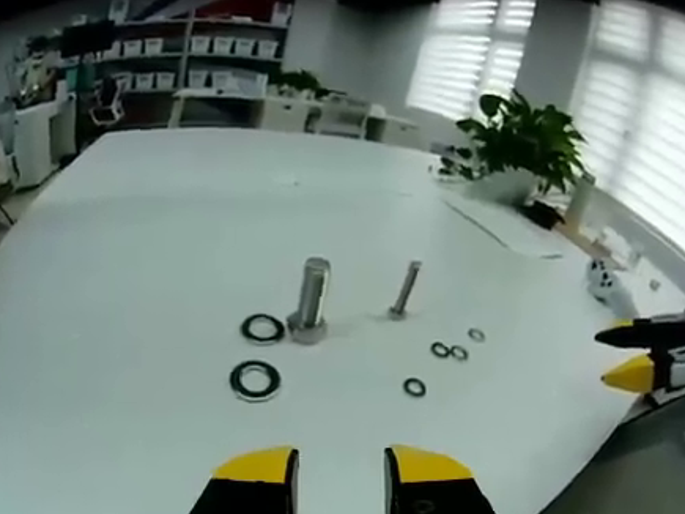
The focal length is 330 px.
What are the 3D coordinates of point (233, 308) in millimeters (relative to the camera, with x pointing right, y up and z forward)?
(-97, -44, 284)

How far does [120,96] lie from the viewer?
10.901ft

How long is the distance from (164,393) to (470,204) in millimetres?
782

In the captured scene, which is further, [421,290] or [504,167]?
[504,167]

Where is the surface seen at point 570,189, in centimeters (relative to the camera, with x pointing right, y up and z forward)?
(84.3, 27.8, 101.2)

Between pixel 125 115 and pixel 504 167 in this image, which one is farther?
pixel 125 115

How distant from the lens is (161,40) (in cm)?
344.7

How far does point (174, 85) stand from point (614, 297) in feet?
17.246

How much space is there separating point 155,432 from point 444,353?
0.249 metres

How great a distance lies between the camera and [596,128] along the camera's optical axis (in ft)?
5.806

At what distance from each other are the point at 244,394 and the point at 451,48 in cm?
413.0

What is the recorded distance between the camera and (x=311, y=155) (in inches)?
33.24

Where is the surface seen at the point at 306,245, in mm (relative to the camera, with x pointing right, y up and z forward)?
(-45, 15, 411)

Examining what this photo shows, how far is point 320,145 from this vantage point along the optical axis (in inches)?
39.26

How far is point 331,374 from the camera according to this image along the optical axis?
0.795 ft

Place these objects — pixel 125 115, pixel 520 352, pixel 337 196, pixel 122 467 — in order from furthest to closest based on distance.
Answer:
pixel 125 115, pixel 337 196, pixel 520 352, pixel 122 467

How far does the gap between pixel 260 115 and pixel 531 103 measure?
248.3 cm

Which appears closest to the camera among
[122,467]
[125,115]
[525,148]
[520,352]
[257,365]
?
[122,467]

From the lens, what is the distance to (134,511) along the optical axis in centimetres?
11.5

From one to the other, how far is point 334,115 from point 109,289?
3166 millimetres

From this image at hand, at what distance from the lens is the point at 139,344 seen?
22.1 cm

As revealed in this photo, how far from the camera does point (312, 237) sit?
0.433 metres

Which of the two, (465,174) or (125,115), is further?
(125,115)
